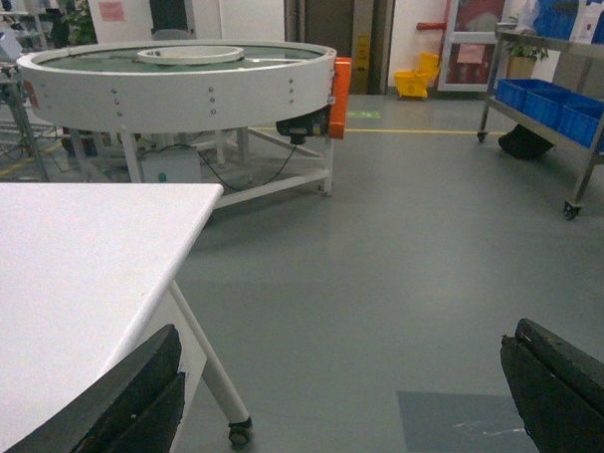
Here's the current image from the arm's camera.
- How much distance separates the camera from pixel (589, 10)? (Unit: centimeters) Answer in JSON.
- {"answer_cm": 227.4}
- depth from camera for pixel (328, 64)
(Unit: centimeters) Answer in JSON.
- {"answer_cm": 202.4}
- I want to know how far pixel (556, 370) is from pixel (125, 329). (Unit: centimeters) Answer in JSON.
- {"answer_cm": 46.2}
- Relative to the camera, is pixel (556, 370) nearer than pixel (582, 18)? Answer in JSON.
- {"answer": true}
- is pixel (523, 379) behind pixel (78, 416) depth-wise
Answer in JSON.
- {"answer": true}
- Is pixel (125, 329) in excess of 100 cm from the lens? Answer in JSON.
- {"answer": false}
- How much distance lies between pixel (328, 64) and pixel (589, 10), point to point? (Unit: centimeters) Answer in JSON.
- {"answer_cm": 156.6}
